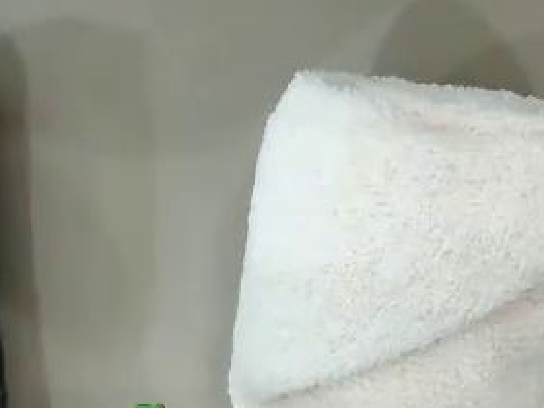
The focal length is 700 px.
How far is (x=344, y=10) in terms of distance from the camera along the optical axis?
0.185 meters

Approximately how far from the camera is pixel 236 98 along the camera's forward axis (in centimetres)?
20.4

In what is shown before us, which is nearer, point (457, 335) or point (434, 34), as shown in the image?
point (457, 335)

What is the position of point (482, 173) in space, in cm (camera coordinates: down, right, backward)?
(-0.5, 3.6, -11.9)

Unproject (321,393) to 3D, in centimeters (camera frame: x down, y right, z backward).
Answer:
(3.6, 0.9, -13.1)

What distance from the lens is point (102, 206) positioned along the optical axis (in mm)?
234

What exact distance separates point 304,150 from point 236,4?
8.8 cm

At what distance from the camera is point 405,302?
0.397 feet

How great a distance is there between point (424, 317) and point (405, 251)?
0.012 m

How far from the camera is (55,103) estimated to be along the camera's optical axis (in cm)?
23.3

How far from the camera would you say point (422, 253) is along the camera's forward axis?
0.119m

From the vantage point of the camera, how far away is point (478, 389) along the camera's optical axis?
0.127 m

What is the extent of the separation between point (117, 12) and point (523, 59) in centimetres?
12.5

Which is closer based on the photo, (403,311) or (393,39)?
(403,311)

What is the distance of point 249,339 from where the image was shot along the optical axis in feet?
0.453

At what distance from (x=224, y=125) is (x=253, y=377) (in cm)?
9.0

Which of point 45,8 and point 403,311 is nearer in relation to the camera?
point 403,311

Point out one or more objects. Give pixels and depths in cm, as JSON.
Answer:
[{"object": "pink towel", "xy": [416, 311], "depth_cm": 12.1}]
